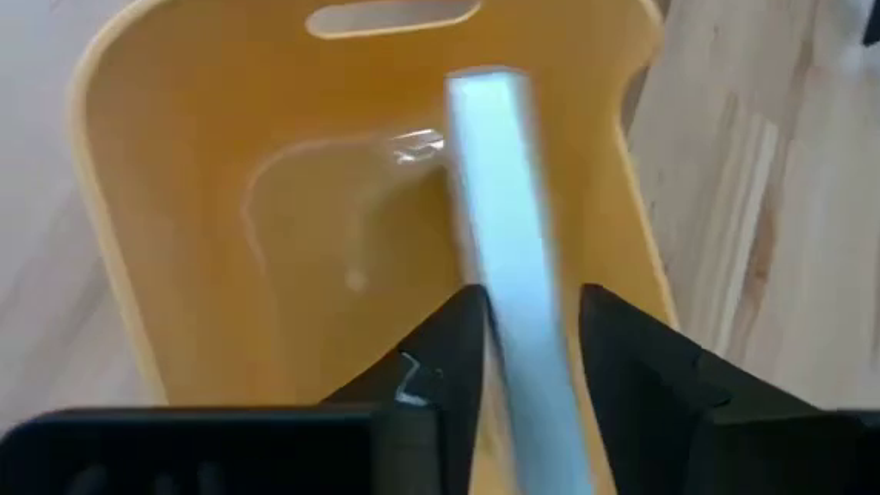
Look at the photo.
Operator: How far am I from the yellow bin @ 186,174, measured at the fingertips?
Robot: 0.103 m in a straight line.
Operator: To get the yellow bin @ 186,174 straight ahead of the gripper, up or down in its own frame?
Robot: You'd move up.
